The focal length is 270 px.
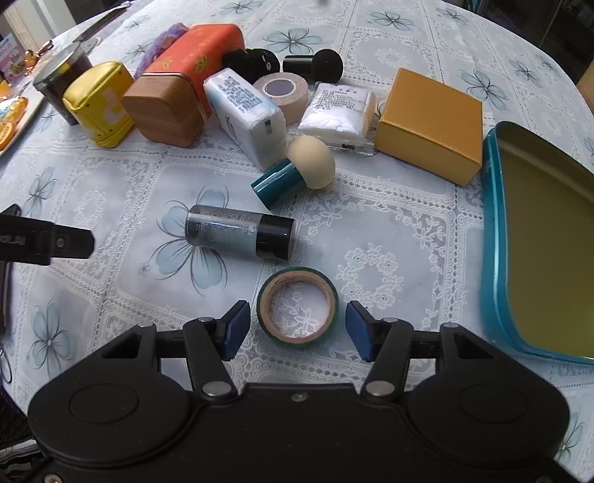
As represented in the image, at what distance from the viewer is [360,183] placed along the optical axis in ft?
0.682

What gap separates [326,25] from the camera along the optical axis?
29.9cm

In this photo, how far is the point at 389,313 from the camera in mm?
174

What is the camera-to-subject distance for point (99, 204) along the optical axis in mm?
213

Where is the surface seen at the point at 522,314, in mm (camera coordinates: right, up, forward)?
(179, -58, 164)

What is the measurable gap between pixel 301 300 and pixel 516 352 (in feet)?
0.531

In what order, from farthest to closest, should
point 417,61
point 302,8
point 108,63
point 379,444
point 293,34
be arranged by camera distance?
point 302,8
point 293,34
point 417,61
point 108,63
point 379,444

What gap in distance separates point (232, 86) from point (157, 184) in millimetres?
104

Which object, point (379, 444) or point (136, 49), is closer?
point (379, 444)

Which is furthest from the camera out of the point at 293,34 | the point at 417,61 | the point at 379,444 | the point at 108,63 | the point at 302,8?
the point at 302,8

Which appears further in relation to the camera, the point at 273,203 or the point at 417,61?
the point at 417,61

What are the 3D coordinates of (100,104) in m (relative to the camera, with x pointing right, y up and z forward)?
(-0.190, 0.132, 0.191)

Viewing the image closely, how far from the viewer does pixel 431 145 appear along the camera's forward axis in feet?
0.602

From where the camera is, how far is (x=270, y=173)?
0.605 feet

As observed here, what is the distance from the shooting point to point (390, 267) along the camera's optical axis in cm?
18.5

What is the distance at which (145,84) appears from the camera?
17.7 cm

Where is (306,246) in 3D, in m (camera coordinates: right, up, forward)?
(0.005, -0.003, 0.192)

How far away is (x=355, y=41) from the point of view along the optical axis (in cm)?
28.3

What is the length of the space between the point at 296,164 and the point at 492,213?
149 mm

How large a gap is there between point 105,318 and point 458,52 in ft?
1.723

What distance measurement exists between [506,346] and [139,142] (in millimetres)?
358

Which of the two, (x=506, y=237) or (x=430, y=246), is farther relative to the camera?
(x=430, y=246)

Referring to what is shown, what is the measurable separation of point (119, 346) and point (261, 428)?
0.055m
